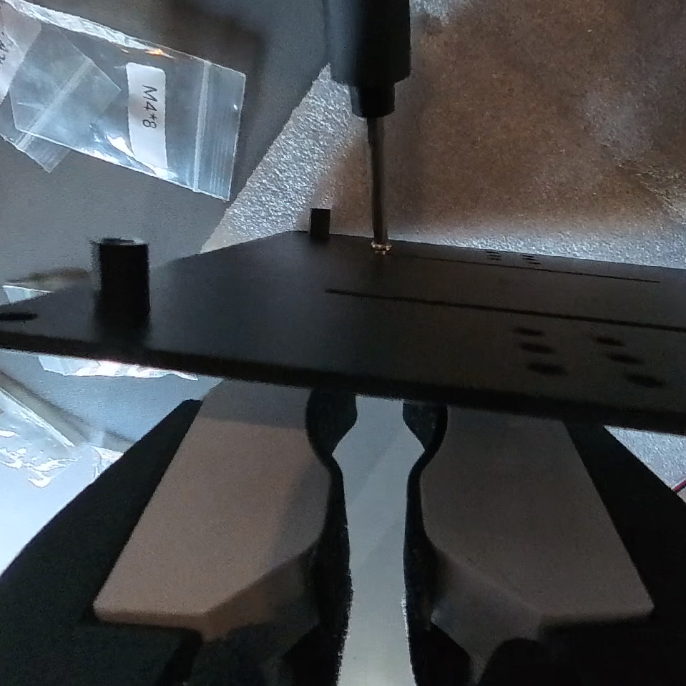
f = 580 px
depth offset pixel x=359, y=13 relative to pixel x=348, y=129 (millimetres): -54
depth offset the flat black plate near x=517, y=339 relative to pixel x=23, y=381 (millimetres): -175
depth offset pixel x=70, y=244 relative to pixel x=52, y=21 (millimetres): 46
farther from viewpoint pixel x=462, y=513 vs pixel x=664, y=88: pixel x=664, y=88
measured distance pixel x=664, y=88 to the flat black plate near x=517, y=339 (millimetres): 114
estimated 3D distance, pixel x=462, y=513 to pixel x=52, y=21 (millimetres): 162
